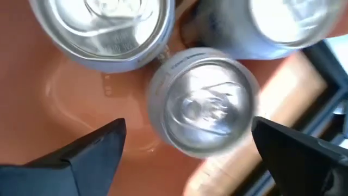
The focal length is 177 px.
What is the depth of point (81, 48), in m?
0.082
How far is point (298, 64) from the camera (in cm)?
23.9
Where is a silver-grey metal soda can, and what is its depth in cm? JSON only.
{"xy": [202, 98], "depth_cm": 10.2}
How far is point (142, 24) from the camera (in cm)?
8.8
